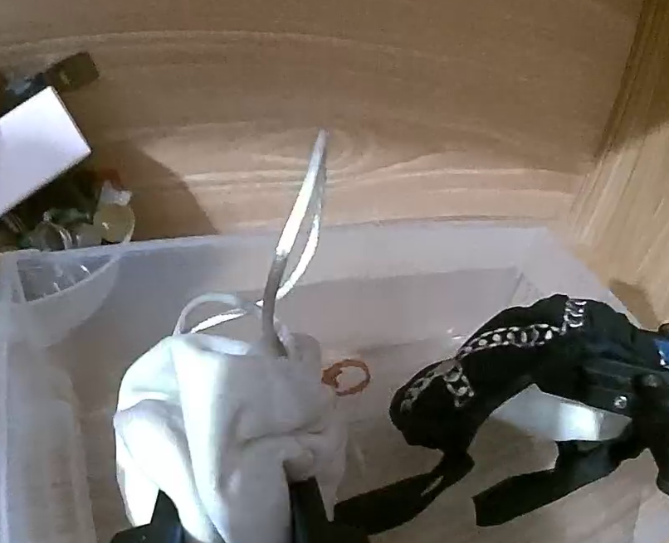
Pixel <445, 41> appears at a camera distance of 12 inches.
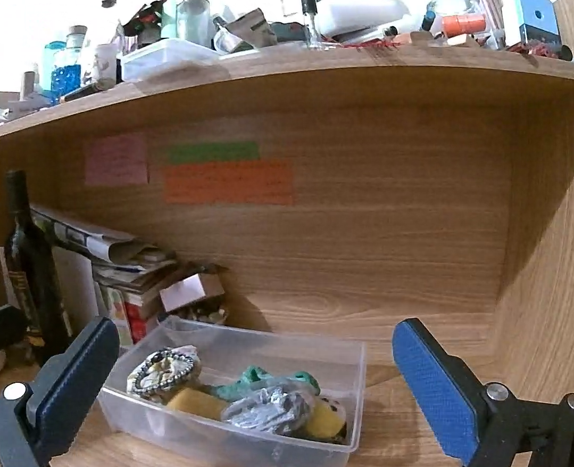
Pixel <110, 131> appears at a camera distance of 18 inches.
